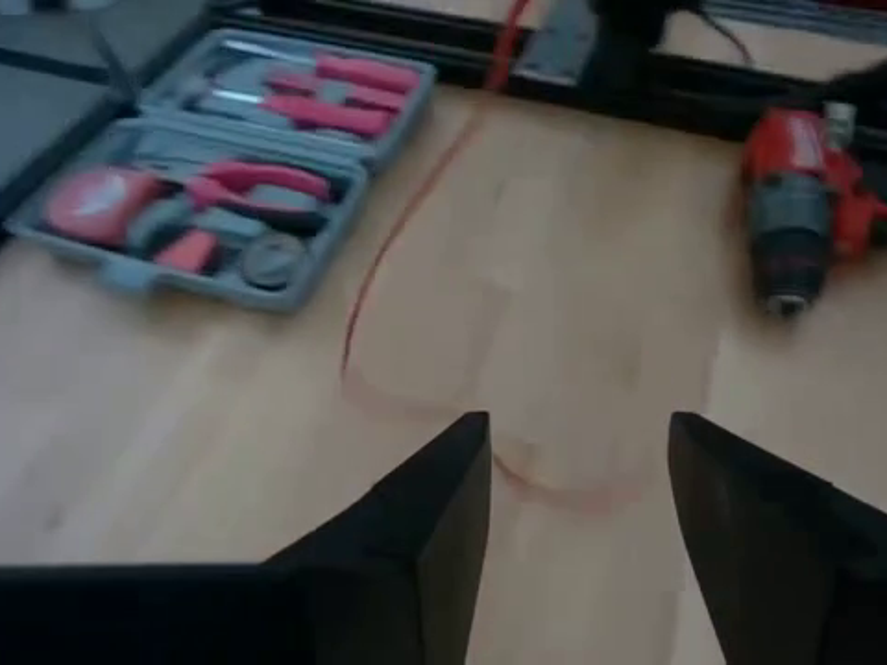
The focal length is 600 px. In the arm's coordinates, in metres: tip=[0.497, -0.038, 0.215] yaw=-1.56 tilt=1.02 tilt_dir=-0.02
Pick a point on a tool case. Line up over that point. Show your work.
Tool case: pixel (193, 135)
Where the gripper would land: (527, 659)
Offset right in the image: about -0.247 m
Offset up in the image: about 0.333 m
Image right, in the arm's axes = (cos(yaw), sin(yaw)) = (cos(-1.56), sin(-1.56)) = (0.011, -1.000)
Image up, in the arm's axes = (-sin(yaw), cos(yaw)) = (1.000, 0.011)
Move = offset right * image right + offset up * image up = -0.247 * (0.011, -1.000) + 0.333 * (1.000, 0.011) = (0.330, 0.251) m
New position = tip + move = (0.497, -0.038) + (0.330, 0.251) = (0.827, 0.213) m
Length of the move = sqrt(0.330^2 + 0.251^2) = 0.415 m
Lined up to begin with (within 0.02 m)? 0.415 >= 0.02, so no
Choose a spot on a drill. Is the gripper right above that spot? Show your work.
Drill: pixel (832, 205)
Where the gripper would land: (527, 659)
Offset right in the image: about 0.189 m
Offset up in the image: about 0.244 m
Image right, in the arm's axes = (cos(yaw), sin(yaw)) = (cos(-1.56), sin(-1.56)) = (0.011, -1.000)
Image up, in the arm's axes = (-sin(yaw), cos(yaw)) = (1.000, 0.011)
Move = offset right * image right + offset up * image up = 0.189 * (0.011, -1.000) + 0.244 * (1.000, 0.011) = (0.246, -0.186) m
New position = tip + move = (0.497, -0.038) + (0.246, -0.186) = (0.743, -0.224) m
Length of the move = sqrt(0.246^2 + (-0.186)^2) = 0.308 m
Lined up (within 0.02 m)? 0.308 >= 0.02, so no
